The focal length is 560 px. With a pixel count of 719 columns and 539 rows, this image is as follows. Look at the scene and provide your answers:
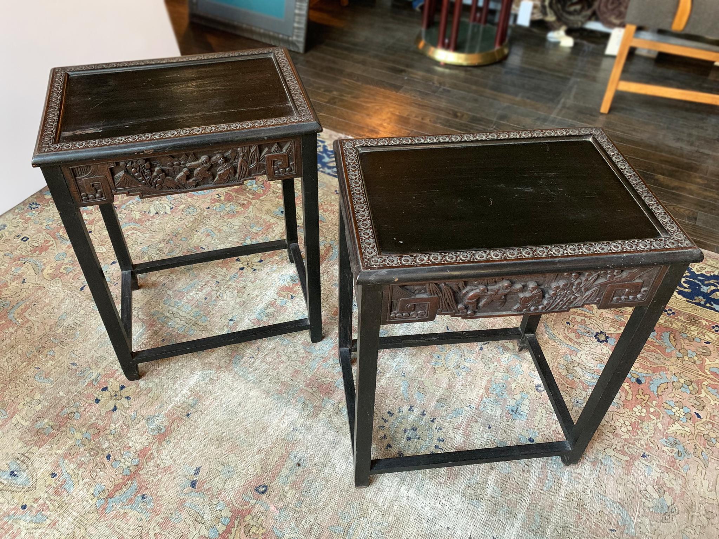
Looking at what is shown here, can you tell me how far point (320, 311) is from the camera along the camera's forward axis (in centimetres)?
183

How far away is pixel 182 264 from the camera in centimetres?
209

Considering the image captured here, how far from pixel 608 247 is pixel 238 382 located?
118cm

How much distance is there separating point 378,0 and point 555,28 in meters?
1.35

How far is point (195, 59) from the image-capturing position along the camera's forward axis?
170 centimetres

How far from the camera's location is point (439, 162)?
4.55 ft

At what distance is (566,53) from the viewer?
12.3 feet

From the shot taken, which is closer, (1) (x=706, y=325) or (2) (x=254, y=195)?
(1) (x=706, y=325)

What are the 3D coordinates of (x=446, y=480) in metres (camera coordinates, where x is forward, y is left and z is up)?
(1.58, -0.24, -0.59)

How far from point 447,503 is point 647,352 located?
3.00 feet

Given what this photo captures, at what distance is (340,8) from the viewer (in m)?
4.27

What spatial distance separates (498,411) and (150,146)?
125cm

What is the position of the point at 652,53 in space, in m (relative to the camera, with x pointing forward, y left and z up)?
(3.69, -1.91, 1.41)

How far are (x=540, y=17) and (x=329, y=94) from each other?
1.74 m

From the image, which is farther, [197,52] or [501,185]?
[197,52]

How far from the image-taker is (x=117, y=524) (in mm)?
1467

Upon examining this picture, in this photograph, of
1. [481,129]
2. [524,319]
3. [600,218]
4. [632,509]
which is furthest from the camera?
[481,129]

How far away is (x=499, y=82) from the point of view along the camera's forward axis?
3471 millimetres

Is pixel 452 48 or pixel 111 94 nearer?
pixel 111 94

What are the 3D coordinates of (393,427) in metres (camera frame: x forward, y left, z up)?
(1.70, -0.10, -0.48)

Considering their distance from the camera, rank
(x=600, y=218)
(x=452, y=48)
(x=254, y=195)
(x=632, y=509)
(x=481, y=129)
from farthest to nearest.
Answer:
(x=452, y=48) → (x=481, y=129) → (x=254, y=195) → (x=632, y=509) → (x=600, y=218)

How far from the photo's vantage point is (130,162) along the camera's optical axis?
1.37 meters

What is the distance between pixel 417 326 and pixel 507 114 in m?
1.70
